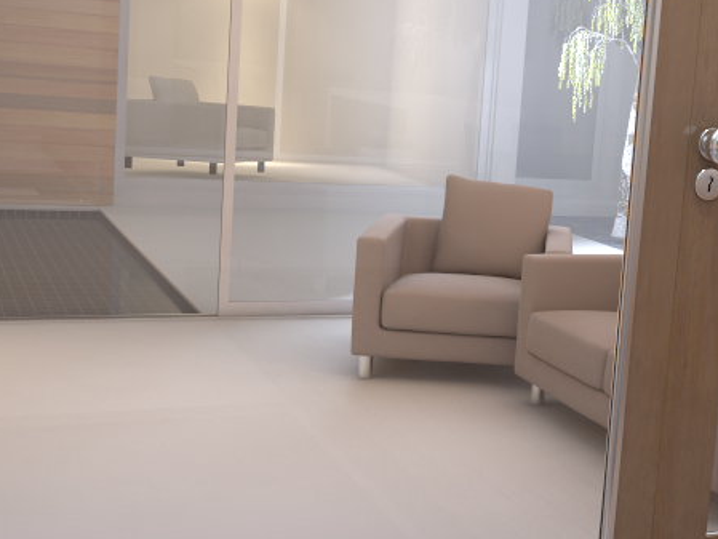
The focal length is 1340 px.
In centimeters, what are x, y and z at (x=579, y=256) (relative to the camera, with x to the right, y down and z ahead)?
(38, -2, 241)

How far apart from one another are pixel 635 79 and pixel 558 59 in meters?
0.15

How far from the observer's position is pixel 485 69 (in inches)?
91.1

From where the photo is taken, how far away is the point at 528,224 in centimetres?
238

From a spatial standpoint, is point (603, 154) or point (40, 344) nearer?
point (40, 344)

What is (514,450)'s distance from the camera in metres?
2.44

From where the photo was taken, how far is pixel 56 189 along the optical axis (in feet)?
7.15

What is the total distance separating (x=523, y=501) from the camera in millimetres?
2463

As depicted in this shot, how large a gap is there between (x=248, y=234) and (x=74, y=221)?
0.79 ft

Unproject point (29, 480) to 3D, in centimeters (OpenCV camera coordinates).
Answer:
(-45, 31, 224)

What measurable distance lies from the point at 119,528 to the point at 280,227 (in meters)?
0.52

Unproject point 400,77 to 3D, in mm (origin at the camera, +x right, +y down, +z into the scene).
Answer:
(67, -311, 2279)

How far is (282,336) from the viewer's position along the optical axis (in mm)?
2300

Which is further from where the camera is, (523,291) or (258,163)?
(523,291)

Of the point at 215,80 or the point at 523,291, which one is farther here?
the point at 523,291

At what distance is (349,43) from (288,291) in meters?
0.40

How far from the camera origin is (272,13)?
7.26 ft

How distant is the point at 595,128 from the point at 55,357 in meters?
0.91

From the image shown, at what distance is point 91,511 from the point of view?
227 centimetres

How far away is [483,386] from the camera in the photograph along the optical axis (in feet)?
7.89

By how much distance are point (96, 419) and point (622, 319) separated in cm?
87
